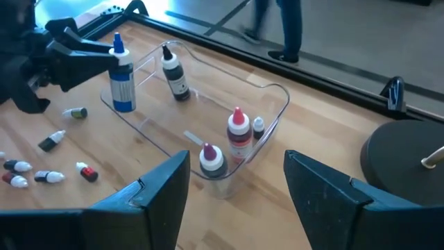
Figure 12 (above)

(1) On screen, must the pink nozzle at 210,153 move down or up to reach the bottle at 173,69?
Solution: up
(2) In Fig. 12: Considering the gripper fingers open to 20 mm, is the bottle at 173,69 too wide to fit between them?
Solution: Yes
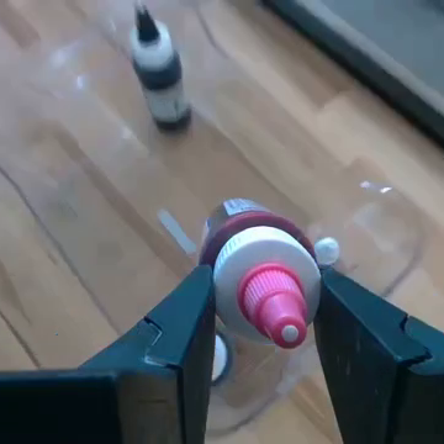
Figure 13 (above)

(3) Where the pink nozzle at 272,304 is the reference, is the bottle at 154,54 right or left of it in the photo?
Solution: left
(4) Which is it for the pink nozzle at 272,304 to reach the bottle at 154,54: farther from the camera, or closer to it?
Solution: farther
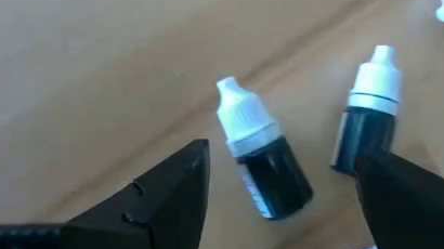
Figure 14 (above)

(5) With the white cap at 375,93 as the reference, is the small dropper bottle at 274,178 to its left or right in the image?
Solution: left
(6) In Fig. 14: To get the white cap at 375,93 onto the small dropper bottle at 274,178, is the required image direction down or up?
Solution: down
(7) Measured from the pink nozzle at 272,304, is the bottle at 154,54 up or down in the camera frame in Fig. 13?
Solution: up
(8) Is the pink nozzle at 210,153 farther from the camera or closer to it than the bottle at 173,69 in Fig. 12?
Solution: closer
